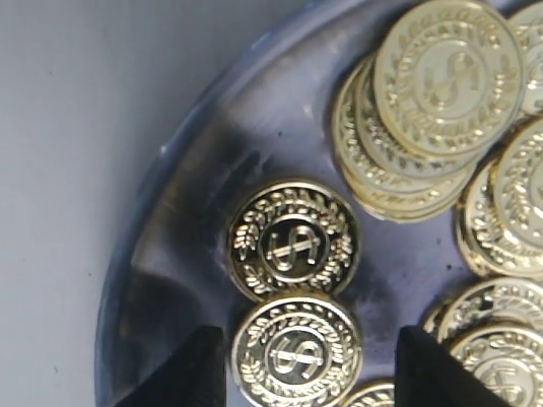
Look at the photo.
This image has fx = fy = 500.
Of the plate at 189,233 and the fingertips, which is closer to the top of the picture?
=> The plate at 189,233 is closer to the top edge than the fingertips.
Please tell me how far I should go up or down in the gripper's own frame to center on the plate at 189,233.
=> Looks like 2.9 centimeters up.
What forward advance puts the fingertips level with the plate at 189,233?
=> 1.2 centimeters forward.
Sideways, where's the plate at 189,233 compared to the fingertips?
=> 3.0 centimeters to the left or so.
